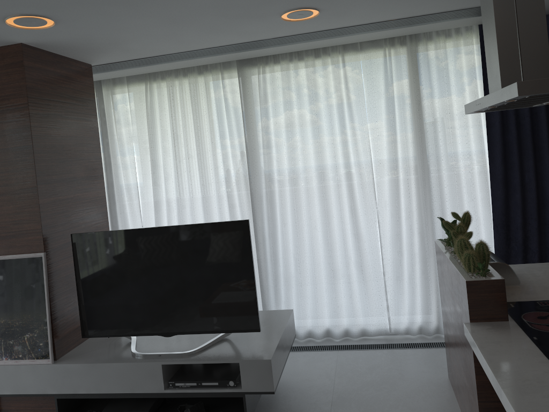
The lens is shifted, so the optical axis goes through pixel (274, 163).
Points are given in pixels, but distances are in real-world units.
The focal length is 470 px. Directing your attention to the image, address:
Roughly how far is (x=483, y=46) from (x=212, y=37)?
219cm

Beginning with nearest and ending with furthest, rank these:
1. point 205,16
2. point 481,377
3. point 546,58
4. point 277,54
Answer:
point 481,377, point 546,58, point 205,16, point 277,54

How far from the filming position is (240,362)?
2755mm

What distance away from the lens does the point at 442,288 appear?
3149mm

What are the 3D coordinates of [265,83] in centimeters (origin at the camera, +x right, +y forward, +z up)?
(-8, 423, 71)

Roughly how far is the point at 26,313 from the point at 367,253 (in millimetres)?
2649

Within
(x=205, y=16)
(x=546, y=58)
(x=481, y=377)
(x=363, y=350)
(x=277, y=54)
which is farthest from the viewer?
(x=277, y=54)

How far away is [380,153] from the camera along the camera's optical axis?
4073mm

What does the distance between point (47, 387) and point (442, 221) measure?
2.74 meters

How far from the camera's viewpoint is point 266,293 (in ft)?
14.1

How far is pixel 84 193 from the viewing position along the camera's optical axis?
353 cm

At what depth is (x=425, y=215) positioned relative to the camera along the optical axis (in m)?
3.98

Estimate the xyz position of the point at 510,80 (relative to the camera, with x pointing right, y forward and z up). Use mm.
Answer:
(1243, 2497, 440)

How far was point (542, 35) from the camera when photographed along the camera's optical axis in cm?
246

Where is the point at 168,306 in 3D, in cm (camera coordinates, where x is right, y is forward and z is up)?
(-68, 305, -92)

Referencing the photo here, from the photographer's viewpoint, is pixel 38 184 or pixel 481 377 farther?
pixel 38 184

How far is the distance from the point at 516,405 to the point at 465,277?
33.1 inches

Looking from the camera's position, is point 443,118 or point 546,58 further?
point 443,118

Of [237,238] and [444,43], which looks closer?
[237,238]

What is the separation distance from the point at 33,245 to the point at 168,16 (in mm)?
1689

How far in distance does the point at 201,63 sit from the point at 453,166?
7.64ft

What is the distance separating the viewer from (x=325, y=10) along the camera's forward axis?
3012mm

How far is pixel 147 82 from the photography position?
446 centimetres
